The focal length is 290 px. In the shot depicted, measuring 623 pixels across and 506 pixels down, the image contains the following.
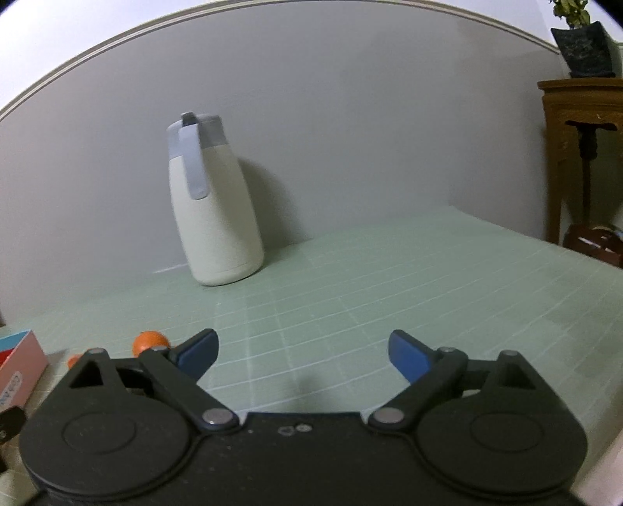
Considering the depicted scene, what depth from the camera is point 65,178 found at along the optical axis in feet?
1.474

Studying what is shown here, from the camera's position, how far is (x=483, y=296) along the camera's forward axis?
26.7cm

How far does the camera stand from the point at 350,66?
0.490 meters

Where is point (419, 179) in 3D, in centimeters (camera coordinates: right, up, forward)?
(25.6, 19.1, 59.0)

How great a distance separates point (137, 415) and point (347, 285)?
1.083ft

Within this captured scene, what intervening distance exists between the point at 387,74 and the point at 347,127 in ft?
0.535

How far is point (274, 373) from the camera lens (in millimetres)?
238

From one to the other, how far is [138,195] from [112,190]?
0.209 ft

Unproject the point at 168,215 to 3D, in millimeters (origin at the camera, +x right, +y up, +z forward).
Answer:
(-271, 99, 523)

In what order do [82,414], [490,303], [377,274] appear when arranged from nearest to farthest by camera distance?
[82,414] → [490,303] → [377,274]

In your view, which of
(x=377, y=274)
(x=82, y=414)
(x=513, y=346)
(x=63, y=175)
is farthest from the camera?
(x=63, y=175)

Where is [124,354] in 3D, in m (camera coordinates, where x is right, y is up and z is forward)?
(-0.223, -0.111, 0.296)

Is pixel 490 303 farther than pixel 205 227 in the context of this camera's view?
No

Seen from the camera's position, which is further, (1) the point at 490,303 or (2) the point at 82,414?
(1) the point at 490,303

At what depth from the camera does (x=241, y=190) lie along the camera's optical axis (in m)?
0.436

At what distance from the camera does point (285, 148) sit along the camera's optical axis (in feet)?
1.721

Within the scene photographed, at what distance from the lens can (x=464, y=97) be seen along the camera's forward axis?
0.545m

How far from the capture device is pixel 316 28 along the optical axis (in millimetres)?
451

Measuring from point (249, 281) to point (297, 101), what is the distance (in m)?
0.354

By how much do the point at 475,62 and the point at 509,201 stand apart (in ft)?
1.307

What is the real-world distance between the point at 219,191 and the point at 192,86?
0.858 feet

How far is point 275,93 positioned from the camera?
487 mm
